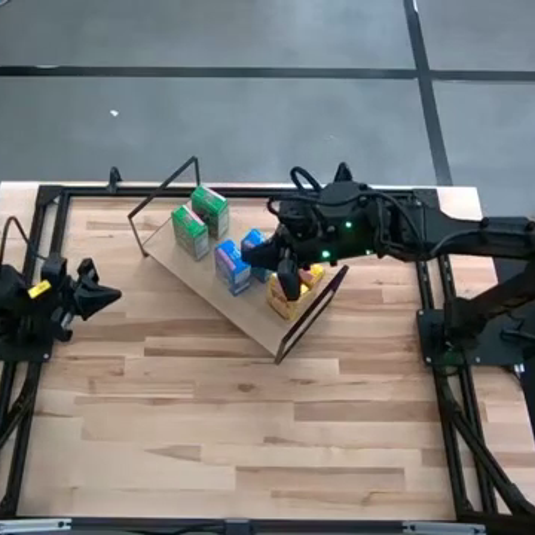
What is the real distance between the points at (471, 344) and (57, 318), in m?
0.776
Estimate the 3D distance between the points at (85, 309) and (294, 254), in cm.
39.6
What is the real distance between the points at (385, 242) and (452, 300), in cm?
38.2
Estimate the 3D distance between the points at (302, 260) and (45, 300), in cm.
46.0
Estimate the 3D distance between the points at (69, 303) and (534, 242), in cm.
71.8
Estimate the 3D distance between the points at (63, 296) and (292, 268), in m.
0.425
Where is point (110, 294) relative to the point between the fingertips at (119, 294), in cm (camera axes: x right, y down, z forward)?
-1.4, 0.0, -0.8
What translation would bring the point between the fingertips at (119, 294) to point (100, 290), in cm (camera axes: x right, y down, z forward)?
-3.5, -0.8, 0.2
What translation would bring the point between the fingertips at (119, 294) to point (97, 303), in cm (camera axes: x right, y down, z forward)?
-3.9, 1.6, -0.2
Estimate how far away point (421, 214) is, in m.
0.647
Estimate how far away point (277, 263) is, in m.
0.653
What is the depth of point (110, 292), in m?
0.845
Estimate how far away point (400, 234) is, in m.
0.641
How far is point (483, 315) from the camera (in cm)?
85.2
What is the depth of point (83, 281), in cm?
85.1
